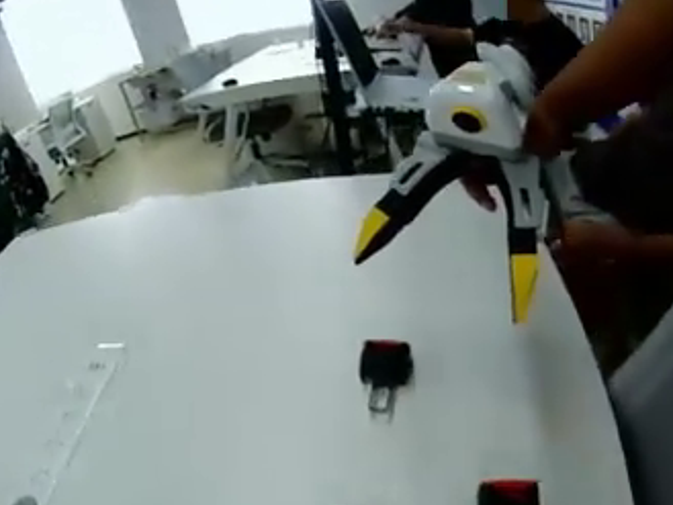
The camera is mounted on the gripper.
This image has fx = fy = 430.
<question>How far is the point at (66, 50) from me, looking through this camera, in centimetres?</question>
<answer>About 411.9 cm from the camera.</answer>
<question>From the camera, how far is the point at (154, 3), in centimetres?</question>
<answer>Roughly 392.0 cm.</answer>
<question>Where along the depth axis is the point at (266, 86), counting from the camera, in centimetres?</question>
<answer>About 200.0 cm from the camera.</answer>
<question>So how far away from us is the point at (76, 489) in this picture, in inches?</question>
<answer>It's about 12.8 in away.</answer>
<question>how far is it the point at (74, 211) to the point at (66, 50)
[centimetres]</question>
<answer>Roughly 256.2 cm in a straight line.</answer>
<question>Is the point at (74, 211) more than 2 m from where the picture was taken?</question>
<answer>yep</answer>
